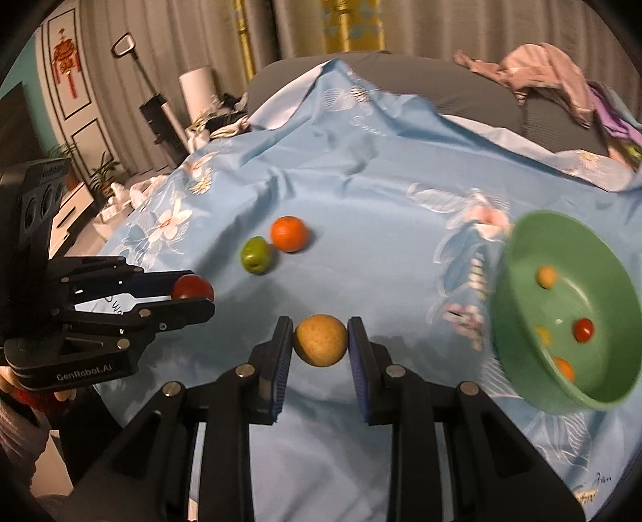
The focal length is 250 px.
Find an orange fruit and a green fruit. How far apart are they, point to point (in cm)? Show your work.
Orange fruit: at (288, 233), depth ≈ 26.0 cm
Green fruit: at (255, 254), depth ≈ 24.7 cm
Offset across the image ≈ 4.0 cm
Depth offset = 26.0 - 24.7 = 1.3 cm
Distance = sqrt(offset across the image^2 + depth offset^2) = sqrt(4.0^2 + 1.3^2) = 4.2 cm
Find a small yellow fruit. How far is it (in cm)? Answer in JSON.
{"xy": [322, 336], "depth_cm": 10.5}
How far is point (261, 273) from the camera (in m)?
0.262
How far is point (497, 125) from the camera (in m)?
0.379
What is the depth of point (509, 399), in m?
0.135
